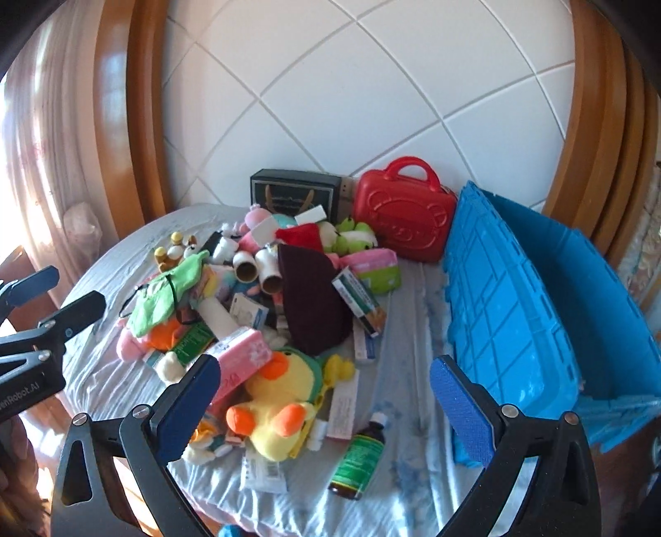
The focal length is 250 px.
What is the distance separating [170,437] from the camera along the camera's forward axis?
52mm

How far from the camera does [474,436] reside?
0.06 meters

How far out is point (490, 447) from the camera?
48mm

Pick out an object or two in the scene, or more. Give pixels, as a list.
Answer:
- blue crate (537,314)
